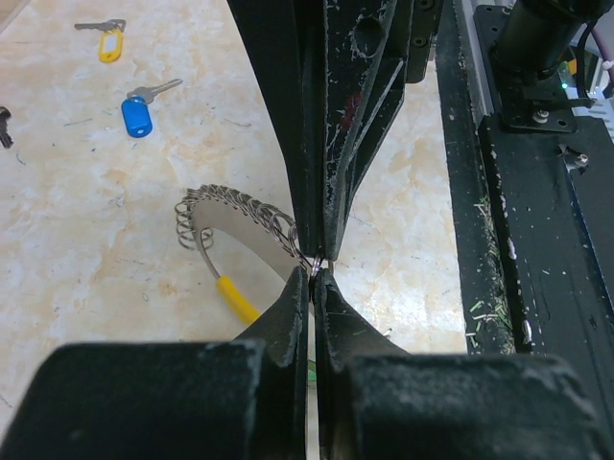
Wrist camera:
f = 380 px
The distance from the camera to pixel (230, 317) comes out to 251 millimetres.
Comparing pixel (175, 418) and pixel (330, 126), the more distant object is pixel (330, 126).
The Euclidean distance from pixel (175, 418) to pixel (293, 251) measures 121 millimetres.
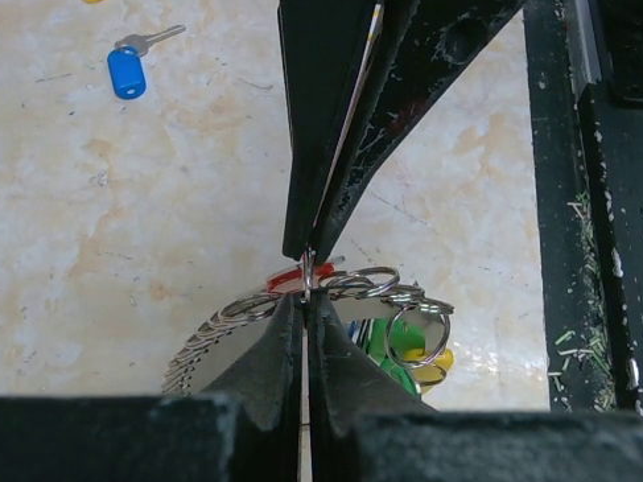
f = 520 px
The distance from the camera to pixel (89, 226) comes out to 295 millimetres.
Comparing pixel (21, 303) and pixel (575, 163), the more distant object is pixel (575, 163).
The Euclidean distance from pixel (575, 163) to pixel (89, 226) measures 314 millimetres.
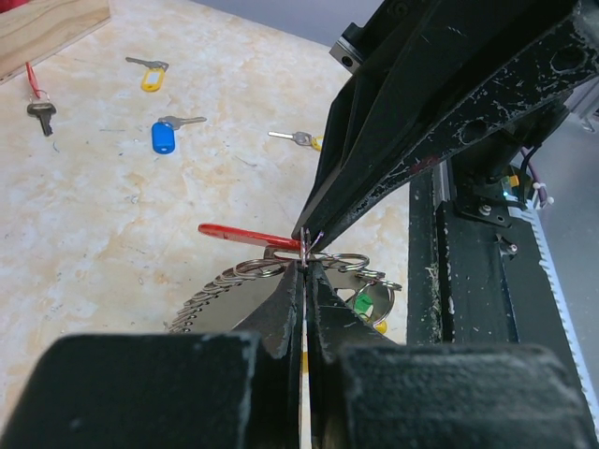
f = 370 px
The distance from the camera to pixel (107, 153) comes out to 358 millimetres.
Comparing pixel (241, 112) and pixel (153, 195), the more distant object is pixel (241, 112).
The Euclidean distance from pixel (246, 24) to pixel (139, 99) measures 287 millimetres.
